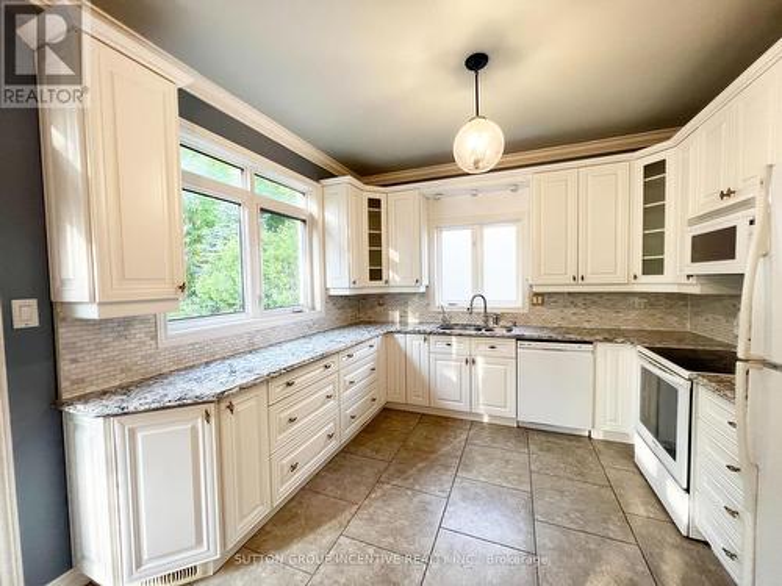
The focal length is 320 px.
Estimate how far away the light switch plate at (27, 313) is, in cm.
136.7
